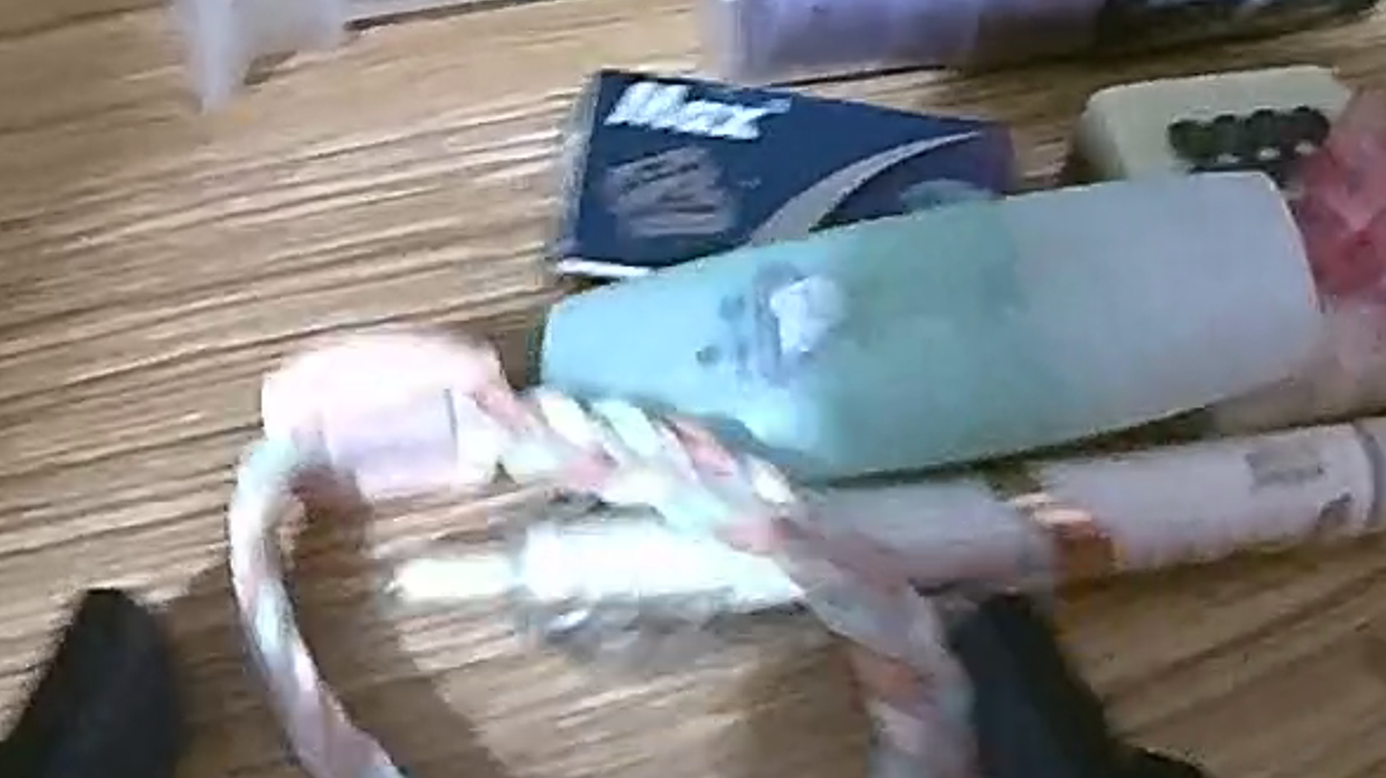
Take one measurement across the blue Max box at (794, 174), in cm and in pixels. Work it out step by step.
Real size ≈ 4.9 cm
Edges: (564, 174), (1014, 174)
Size in the image = 1014 - 564 = 450 px
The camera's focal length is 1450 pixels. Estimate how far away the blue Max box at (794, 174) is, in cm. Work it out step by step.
Depth = focal length · real size / size in the image = 1450 · 4.9 / 450 = 15.8 cm
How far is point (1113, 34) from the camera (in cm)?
16.0
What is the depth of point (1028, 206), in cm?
13.0
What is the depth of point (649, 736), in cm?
12.2
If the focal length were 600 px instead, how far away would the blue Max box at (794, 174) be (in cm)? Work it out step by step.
Depth = focal length · real size / size in the image = 600 · 4.9 / 450 = 6.5 cm
